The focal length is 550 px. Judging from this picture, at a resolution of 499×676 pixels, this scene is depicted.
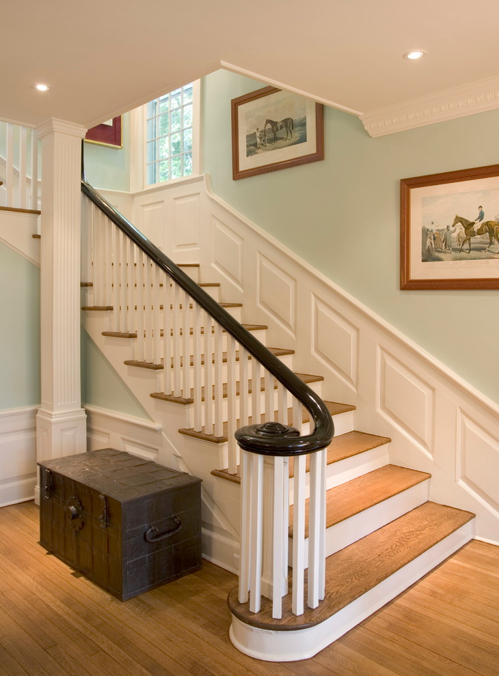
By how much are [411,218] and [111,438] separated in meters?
2.52

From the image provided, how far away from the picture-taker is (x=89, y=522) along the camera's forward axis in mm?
2896

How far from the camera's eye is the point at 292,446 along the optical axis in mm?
2195

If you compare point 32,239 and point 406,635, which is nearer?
point 406,635

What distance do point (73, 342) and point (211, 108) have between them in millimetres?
2421

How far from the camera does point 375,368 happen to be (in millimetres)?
3697

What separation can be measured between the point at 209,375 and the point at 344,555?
1.18 m

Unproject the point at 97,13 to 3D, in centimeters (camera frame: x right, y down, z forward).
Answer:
(-63, -135, 229)

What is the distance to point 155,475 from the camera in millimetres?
3107

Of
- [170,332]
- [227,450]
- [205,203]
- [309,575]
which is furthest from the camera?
[205,203]

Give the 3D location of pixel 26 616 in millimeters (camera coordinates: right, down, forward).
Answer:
(-1032, 1291, 2561)

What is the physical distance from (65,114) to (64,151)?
10.8 inches

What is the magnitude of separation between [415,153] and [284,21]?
147cm

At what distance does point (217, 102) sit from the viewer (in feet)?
15.7

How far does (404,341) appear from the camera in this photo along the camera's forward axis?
11.6 feet

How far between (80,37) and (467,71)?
196 cm

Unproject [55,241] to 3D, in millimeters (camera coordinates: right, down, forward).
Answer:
(-1332, -662, 3793)

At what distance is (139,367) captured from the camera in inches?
142

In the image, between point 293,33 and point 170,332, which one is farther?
point 170,332

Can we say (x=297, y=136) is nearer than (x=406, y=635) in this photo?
No

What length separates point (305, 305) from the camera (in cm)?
406

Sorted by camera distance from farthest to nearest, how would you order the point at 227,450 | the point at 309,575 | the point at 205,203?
the point at 205,203
the point at 227,450
the point at 309,575

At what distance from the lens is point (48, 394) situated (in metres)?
3.92
